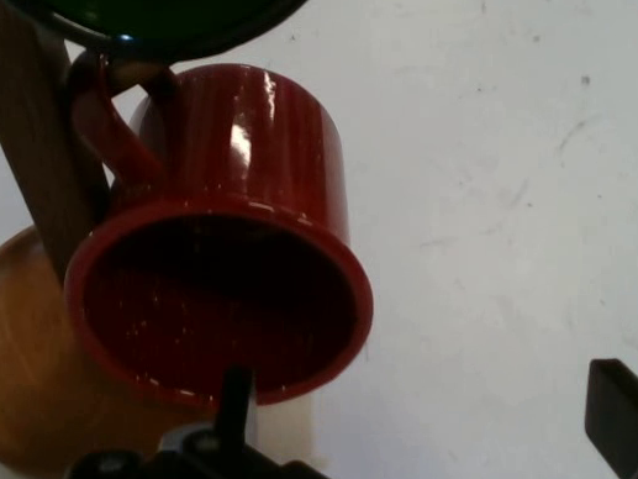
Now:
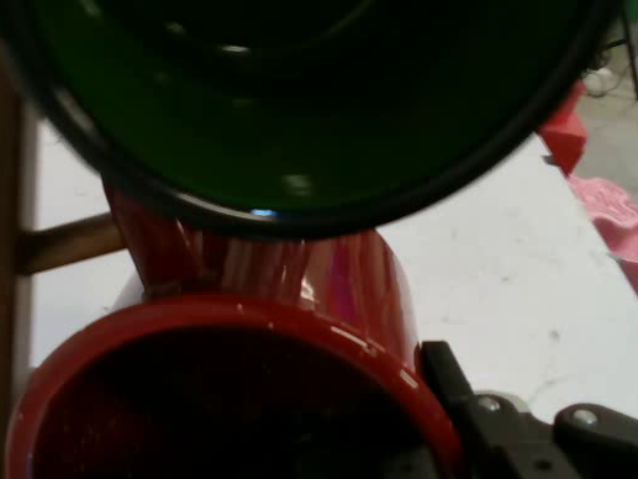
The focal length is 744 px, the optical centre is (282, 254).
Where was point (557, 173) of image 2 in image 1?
out of view
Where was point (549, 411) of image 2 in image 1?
[580, 150]
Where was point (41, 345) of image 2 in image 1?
hidden
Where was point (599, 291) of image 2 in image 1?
[630, 32]
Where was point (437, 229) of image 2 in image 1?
[467, 8]
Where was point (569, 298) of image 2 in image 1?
[600, 44]
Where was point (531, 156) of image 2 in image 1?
out of view
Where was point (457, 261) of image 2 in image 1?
[488, 34]
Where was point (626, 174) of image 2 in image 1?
out of view
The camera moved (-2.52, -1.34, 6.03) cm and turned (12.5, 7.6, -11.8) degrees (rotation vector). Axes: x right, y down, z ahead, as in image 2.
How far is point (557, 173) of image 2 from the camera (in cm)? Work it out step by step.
Same point in image 1: out of view, so can't triangulate
Estimated depth ≈ 58.1 cm
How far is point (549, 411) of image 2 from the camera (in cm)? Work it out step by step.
Same point in image 1: (580, 150)
Lens distortion: small
Without the rotation = (580, 150) rotated by (-12.5, -7.6, 11.8) degrees = (469, 364)
Disparity in x = 469 − 549 = -80 px
Pixels from centre = 469 − 282 = 187 px
Depth = (focal length × move right − pixels from centre × move ahead) / disparity = (744 × (-2.52) − 187 × 6.03) / (-80) = (-1874.88 − 1127.61) / (-80) = -3002.49 / (-80) = 37.5 cm
